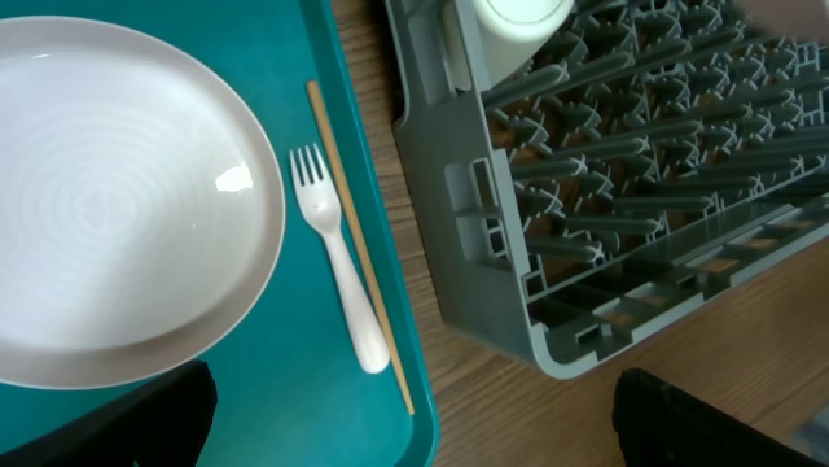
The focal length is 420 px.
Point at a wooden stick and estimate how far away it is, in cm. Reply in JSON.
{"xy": [315, 95], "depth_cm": 26.2}
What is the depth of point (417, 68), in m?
0.239
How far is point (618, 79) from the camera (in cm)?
34.5
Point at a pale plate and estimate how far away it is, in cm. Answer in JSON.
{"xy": [143, 196], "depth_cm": 23.1}
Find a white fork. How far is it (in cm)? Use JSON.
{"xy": [320, 208], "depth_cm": 26.7}
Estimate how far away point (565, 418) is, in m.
0.366
